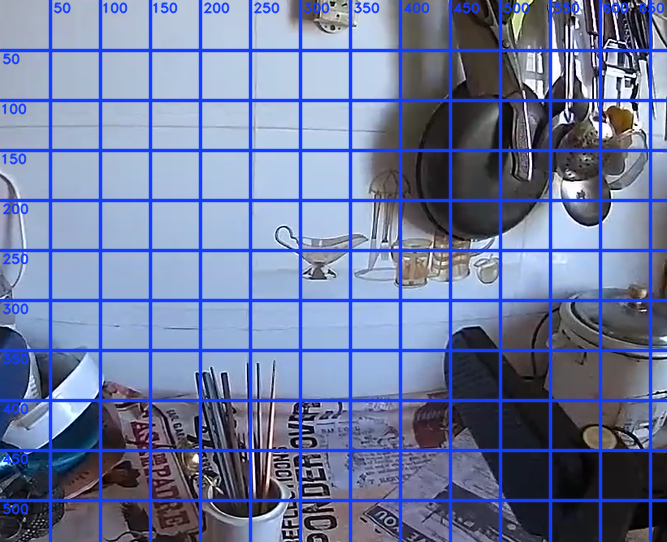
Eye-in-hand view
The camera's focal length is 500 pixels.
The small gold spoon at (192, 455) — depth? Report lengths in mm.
675 mm

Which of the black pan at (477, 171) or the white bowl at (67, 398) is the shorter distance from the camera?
the white bowl

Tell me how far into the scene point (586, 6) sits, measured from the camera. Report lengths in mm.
598 mm

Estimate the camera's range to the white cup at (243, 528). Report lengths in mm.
466 mm

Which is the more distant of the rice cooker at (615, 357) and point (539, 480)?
the rice cooker at (615, 357)

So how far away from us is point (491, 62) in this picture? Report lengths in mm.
596 mm

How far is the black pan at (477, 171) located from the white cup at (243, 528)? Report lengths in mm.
517 mm

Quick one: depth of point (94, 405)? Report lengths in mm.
623 mm

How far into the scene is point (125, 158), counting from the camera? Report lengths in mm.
613 mm

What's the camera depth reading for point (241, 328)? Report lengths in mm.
725 mm

